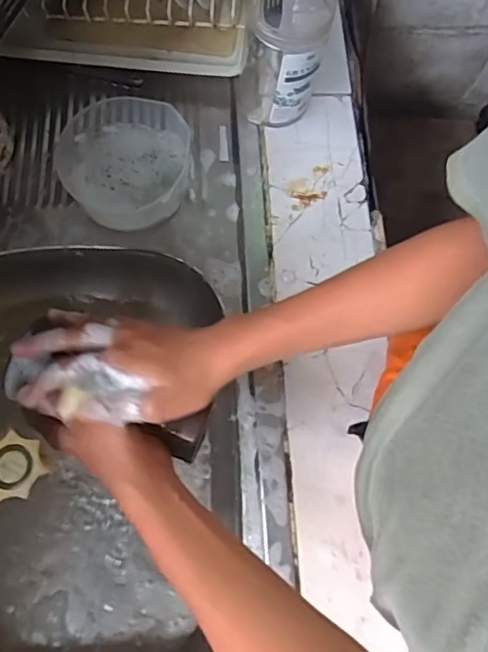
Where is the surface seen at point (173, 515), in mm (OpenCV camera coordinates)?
(-47, 120, 394)

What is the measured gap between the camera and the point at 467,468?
25.3 cm

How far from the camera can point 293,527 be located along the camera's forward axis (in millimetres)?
585

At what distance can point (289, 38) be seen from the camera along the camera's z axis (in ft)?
1.675

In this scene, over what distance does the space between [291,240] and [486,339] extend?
408 millimetres

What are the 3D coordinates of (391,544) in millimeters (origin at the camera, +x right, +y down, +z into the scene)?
(77, 111, 323)

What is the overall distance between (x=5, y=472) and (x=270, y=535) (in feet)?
0.886

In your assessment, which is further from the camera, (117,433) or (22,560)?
(22,560)

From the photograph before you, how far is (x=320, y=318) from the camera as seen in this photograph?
0.426m

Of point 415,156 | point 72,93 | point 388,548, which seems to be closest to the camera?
point 388,548

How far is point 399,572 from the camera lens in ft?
1.031

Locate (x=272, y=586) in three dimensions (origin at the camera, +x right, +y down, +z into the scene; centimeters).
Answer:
(1.6, 15.2, 37.1)

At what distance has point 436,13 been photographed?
94.2 centimetres

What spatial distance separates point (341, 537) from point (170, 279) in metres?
0.330

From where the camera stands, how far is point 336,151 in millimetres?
668

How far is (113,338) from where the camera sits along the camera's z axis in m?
0.445

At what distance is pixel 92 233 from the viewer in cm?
64.5

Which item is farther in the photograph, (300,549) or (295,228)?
(295,228)

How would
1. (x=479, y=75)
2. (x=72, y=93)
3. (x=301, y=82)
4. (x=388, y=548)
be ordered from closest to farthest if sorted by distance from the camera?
(x=388, y=548) → (x=301, y=82) → (x=72, y=93) → (x=479, y=75)

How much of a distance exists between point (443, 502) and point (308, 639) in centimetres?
13.2

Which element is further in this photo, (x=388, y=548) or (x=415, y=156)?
(x=415, y=156)

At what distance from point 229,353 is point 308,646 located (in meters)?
0.182

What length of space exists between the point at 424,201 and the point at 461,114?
39.3cm
